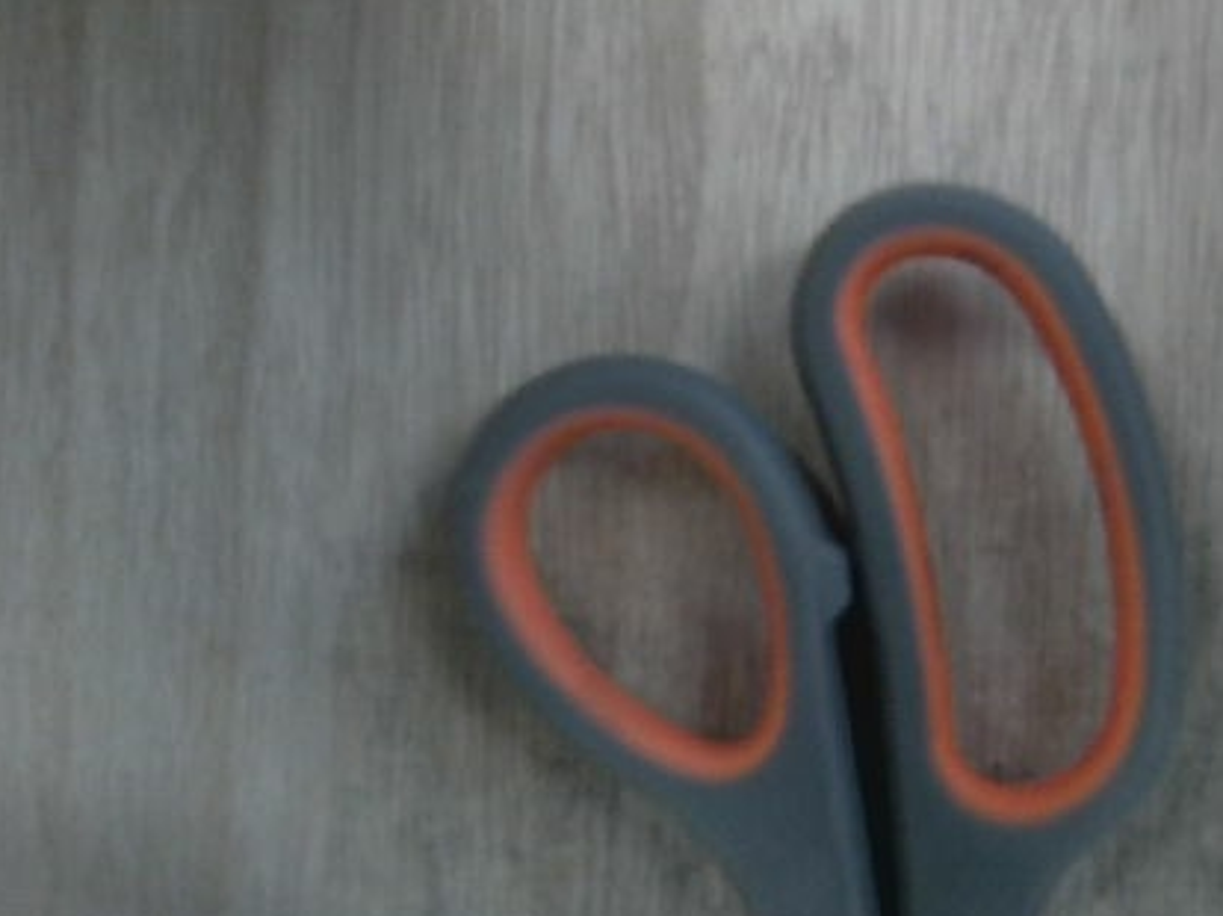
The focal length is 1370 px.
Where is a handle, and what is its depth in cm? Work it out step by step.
Location: (985, 843)
Endpoints: (883, 669), (1180, 619)
Apparent span = sqrt((1180 - 883)^2 + (669 - 619)^2) = 301 px
Real span: about 3.4 cm
Depth = focal length * real span / apparent span = 1370 * 3.4 / 301 = 15.5 cm
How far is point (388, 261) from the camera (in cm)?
15.9
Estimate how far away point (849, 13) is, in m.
0.15
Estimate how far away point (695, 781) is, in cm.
15.8
